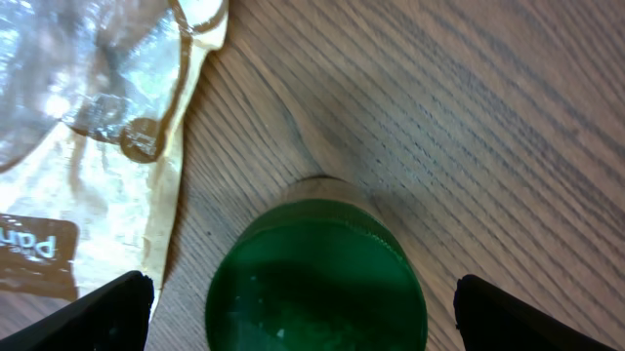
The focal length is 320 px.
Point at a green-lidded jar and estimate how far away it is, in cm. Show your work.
Location: (315, 291)
Endpoints: (222, 264), (409, 264)
Size in pixels = 409 - 222 = 187 px
Actual size ≈ 5.4 cm
Distance = focal length × actual size / size in pixels = 320 × 5.4 / 187 = 9.2 cm
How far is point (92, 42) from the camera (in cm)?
14.6
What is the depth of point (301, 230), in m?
0.09
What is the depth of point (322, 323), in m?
0.09
